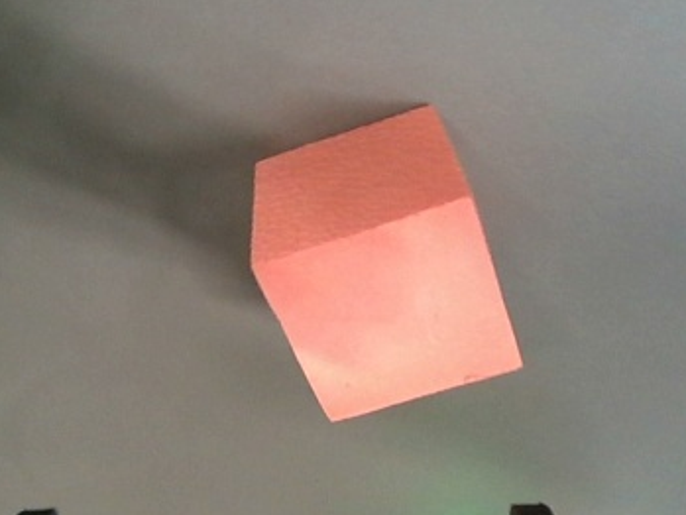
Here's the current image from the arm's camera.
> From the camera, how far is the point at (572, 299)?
0.280 meters
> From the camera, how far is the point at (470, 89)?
0.231 meters
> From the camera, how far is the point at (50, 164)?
0.237 meters
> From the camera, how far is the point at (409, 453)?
0.322 meters
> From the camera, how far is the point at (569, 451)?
0.328 meters
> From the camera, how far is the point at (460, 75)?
0.228 meters
